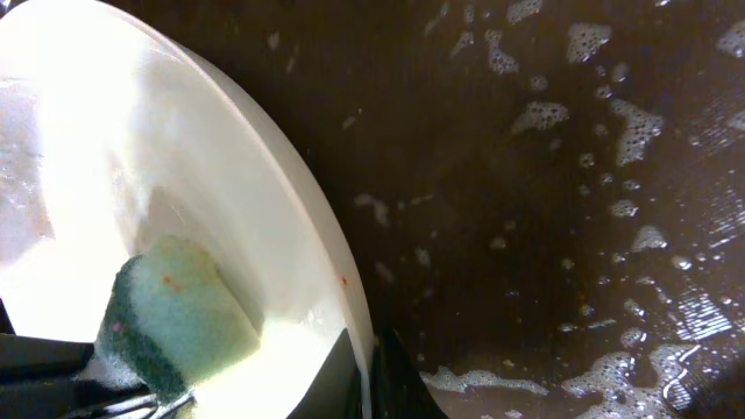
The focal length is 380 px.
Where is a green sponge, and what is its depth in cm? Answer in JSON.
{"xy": [177, 333], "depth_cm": 10.1}
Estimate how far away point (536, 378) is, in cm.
7.8
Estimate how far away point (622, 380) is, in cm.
7.0
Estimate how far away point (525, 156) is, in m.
0.069
